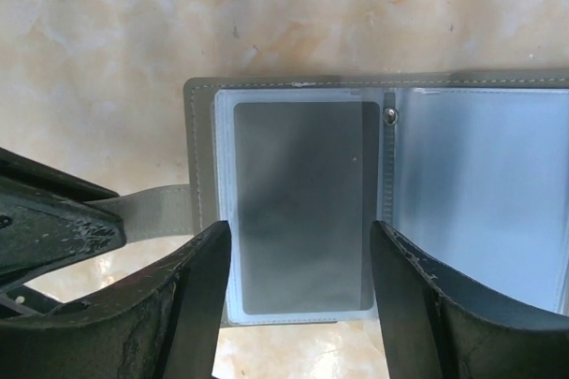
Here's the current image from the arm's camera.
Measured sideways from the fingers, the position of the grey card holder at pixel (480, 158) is 6.7 centimeters to the right.
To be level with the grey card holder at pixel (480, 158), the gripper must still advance 2.0 centimeters.
